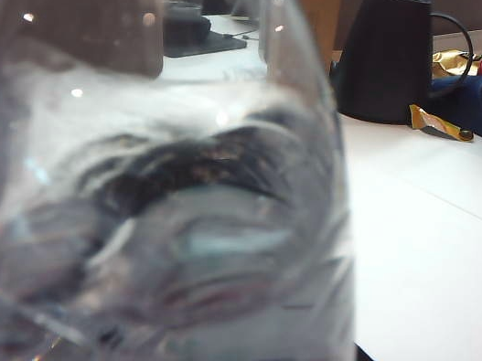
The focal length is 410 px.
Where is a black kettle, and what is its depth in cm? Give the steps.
Pixel: (382, 75)
Endpoints: (378, 122), (430, 2)
Apparent size = √((430 − 378)² + (122 − 2)²) = 131 px
True size ≈ 17.2 cm
Depth = focal length × true size / apparent size = 410 × 17.2 / 131 = 53.8 cm
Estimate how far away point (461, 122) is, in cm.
58.3
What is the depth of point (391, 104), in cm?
58.0
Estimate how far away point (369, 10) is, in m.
0.57
